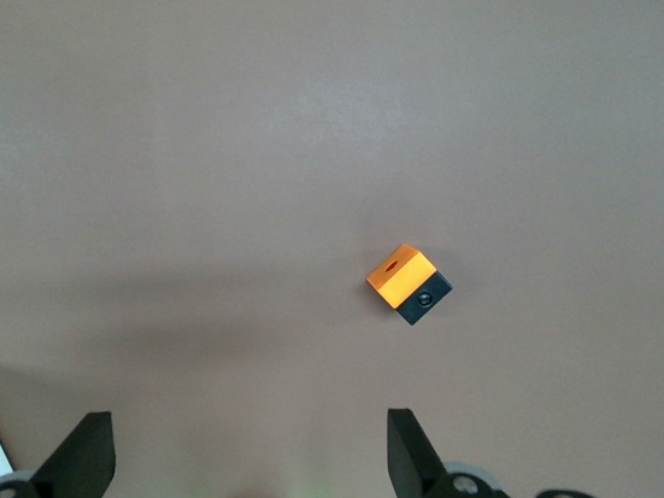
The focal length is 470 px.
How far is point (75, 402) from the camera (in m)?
0.671
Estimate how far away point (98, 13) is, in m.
0.598
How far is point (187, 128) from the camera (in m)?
0.620
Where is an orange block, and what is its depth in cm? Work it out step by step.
Pixel: (403, 274)
Endpoints: (380, 295), (422, 255)
Size in the image = sqrt((422 - 380)^2 + (295 - 255)^2) = 58 px
True size ≈ 7.1 cm
Depth = focal length * true size / size in the image = 470 * 7.1 / 58 = 57.5 cm
